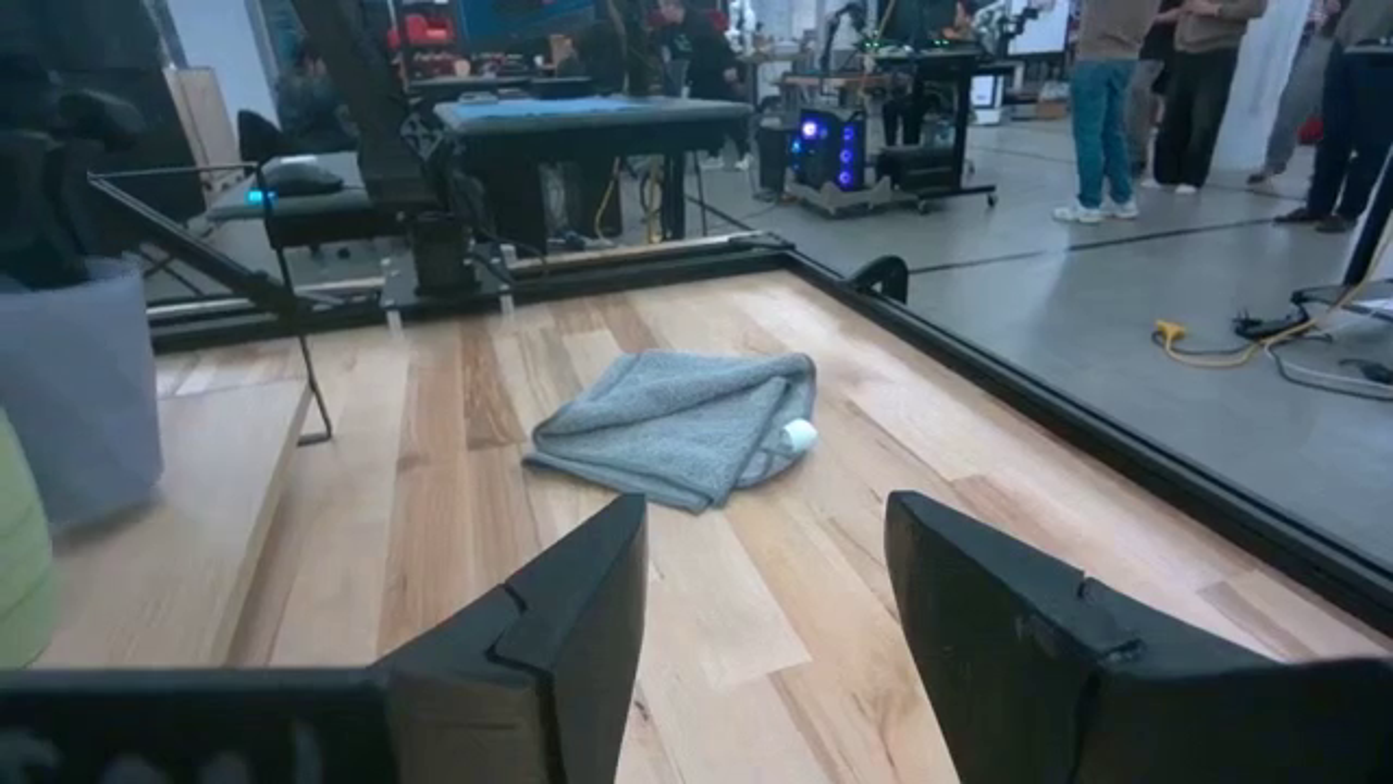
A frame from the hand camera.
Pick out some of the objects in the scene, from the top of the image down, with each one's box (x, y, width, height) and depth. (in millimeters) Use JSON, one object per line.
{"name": "black desk", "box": [875, 46, 139, 161], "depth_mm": 4494}
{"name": "black desk", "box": [435, 96, 316, 144], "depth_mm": 1049}
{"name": "computer with blue lights", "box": [790, 109, 76, 83], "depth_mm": 4616}
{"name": "black computer mouse", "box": [263, 161, 81, 37], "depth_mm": 1003}
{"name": "gray cloth", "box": [525, 351, 291, 161], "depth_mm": 453}
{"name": "light green container", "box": [0, 409, 57, 260], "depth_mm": 241}
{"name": "small white cap", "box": [779, 418, 39, 37], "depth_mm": 432}

